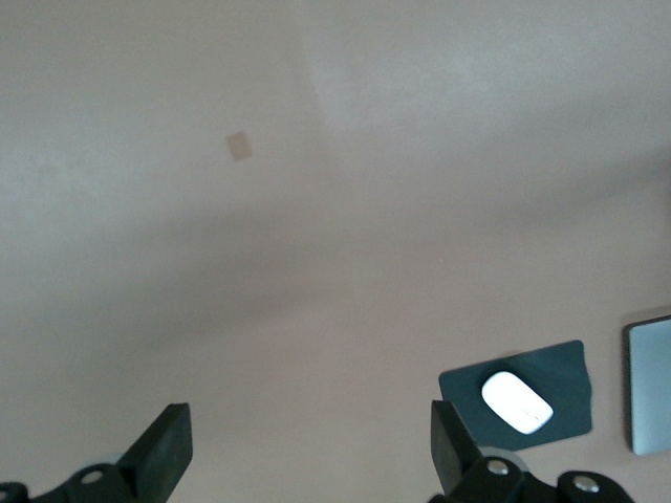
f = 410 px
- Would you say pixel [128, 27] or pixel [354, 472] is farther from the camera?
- That's pixel [354, 472].
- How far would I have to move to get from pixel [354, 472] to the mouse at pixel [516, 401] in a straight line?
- About 25.6cm apart.
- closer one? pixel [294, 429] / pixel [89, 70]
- Pixel [89, 70] is nearer the lens.
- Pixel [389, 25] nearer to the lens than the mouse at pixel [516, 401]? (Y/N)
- Y
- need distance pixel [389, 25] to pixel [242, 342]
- About 42.3cm apart.
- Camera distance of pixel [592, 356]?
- That's 56.4cm.
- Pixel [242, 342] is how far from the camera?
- Approximately 54.1cm.
